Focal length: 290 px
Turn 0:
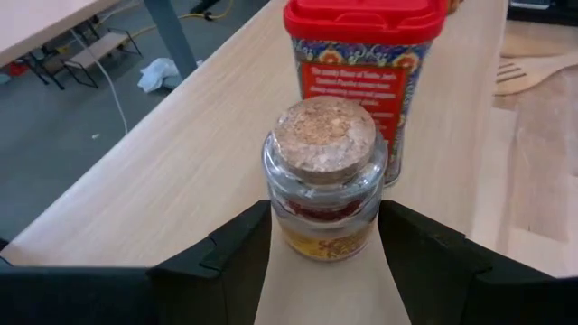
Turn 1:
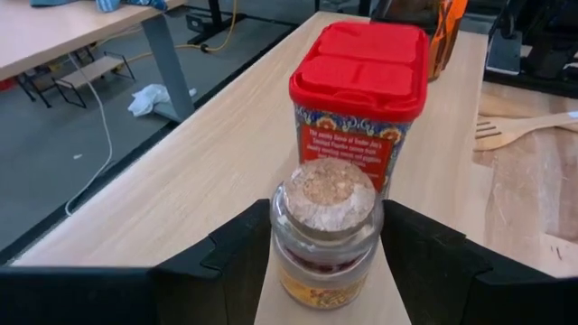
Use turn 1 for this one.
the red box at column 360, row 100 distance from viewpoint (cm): 9.2
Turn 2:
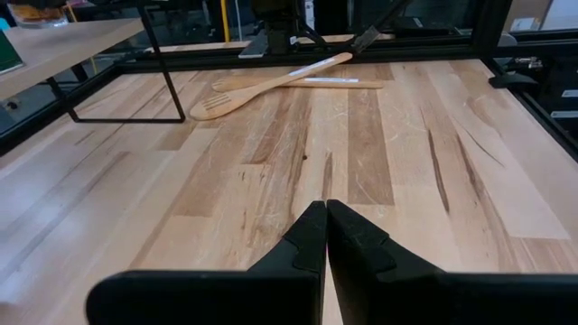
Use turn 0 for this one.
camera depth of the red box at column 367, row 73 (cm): 9.6
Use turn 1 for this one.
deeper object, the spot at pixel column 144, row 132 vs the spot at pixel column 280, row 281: spot at pixel column 144, row 132
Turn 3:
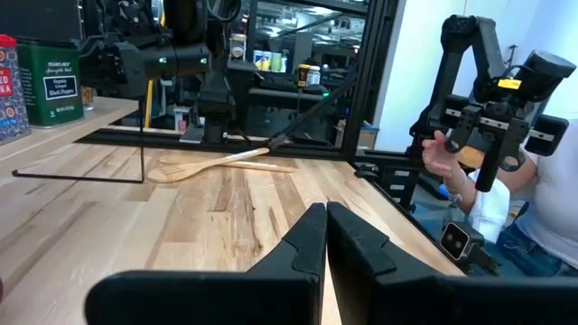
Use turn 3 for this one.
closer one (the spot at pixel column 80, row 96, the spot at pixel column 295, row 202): spot at pixel column 80, row 96
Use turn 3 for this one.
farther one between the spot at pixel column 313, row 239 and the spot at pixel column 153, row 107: spot at pixel column 153, row 107
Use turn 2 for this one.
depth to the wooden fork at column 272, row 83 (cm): 49.1
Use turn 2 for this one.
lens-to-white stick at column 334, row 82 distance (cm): 48.4
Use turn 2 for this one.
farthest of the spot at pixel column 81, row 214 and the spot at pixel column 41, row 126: spot at pixel column 41, row 126
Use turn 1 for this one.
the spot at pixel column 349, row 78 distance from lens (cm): 9.7
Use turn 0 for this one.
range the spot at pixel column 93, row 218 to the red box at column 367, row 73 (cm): 15.4
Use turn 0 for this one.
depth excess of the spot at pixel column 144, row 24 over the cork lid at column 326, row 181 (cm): 240.5
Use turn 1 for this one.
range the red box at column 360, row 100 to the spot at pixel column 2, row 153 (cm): 236.8
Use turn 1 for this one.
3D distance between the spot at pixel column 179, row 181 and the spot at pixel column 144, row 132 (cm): 181.7
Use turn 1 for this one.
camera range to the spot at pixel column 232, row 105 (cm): 24.3
